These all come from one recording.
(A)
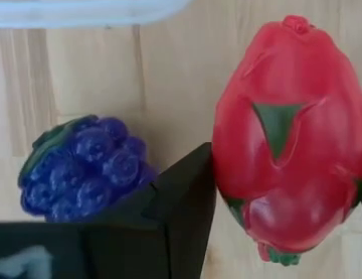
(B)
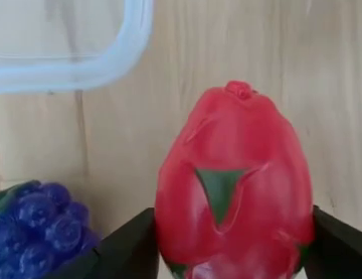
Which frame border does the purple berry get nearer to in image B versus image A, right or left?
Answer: left
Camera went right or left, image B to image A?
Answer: left
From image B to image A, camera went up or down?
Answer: down
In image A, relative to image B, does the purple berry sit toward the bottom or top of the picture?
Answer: top
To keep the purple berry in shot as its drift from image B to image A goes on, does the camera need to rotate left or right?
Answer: right
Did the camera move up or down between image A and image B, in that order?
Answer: up
